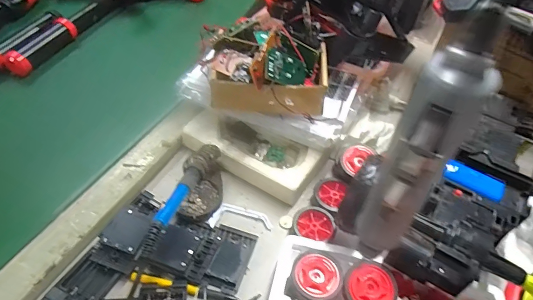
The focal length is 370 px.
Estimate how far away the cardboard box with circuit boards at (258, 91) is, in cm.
52.2
